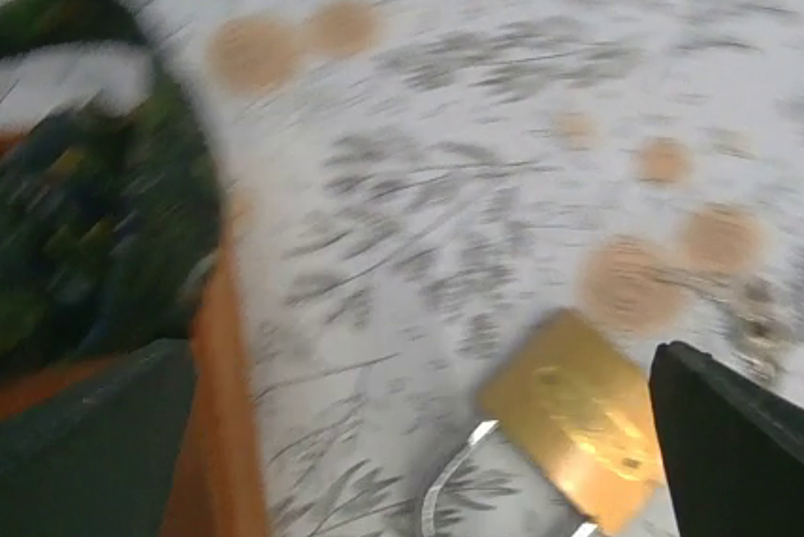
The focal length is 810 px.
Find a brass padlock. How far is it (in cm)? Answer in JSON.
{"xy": [565, 398], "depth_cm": 28.2}
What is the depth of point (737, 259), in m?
0.313
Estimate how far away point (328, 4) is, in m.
0.346
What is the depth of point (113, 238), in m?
0.236
